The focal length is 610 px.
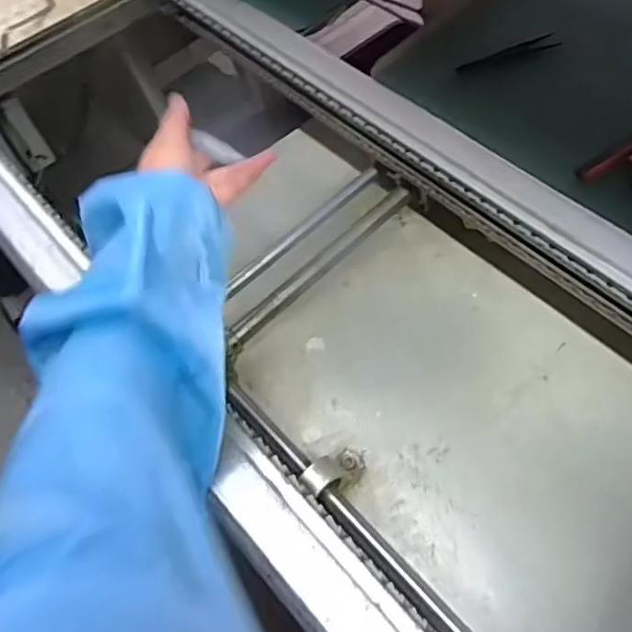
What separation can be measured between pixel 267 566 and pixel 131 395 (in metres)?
0.142

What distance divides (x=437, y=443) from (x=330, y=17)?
0.496m

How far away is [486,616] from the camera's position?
0.482 m

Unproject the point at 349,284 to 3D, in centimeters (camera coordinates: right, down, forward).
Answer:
(3.8, -3.4, 64.3)

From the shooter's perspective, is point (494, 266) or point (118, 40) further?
point (118, 40)

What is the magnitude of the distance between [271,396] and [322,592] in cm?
21.2

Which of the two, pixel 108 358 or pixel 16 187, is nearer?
pixel 108 358

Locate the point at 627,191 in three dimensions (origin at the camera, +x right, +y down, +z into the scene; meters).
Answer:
(0.285, -0.112, 0.515)

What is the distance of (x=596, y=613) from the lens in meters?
0.459

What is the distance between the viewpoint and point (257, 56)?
686 millimetres

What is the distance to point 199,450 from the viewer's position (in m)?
0.407

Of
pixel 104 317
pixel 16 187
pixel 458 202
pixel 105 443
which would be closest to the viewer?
pixel 105 443

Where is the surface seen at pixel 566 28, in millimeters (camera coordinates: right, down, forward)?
(277, -316, 606)

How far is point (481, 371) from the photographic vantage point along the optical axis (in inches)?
22.37

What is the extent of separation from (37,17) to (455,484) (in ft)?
2.385

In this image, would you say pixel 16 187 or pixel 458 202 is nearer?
pixel 458 202

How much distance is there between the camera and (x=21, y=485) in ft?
1.058

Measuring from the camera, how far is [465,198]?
55.3 cm

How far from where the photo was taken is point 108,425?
0.355m

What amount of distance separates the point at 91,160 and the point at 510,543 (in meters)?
1.055

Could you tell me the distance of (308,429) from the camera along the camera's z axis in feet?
1.865

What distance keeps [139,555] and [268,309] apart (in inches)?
12.37

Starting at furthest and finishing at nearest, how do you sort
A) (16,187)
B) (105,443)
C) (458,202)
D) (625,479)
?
(16,187), (458,202), (625,479), (105,443)
